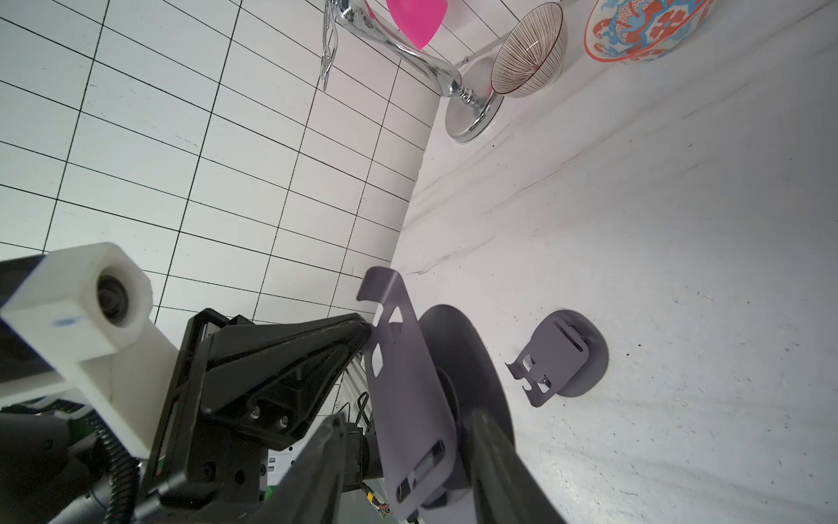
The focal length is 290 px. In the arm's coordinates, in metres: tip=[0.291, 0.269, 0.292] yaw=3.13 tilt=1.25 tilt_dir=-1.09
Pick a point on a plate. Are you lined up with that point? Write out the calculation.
Plate: pixel (409, 385)
Where the gripper would land if lowered straight down: (440, 430)
Offset right in the image ≈ -0.019 m
Offset up in the image ≈ 0.016 m
Image right, in the arm's axes = (cos(yaw), sin(yaw)) = (cos(3.13), sin(3.13)) = (-1.000, 0.012)
Image up, in the arm's axes = (-sin(yaw), cos(yaw)) = (-0.012, -1.000)
Move = offset right × image right + offset up × image up = -0.019 × (-1.000, 0.012) + 0.016 × (-0.012, -1.000) = (0.019, -0.016) m
Target = tip + move = (0.291, 0.269) + (0.019, -0.016) = (0.310, 0.253) m
Length of the move = √(0.019² + (-0.016)²) = 0.025 m
Lined up (within 0.02 m)? 0.025 ≥ 0.02, so no
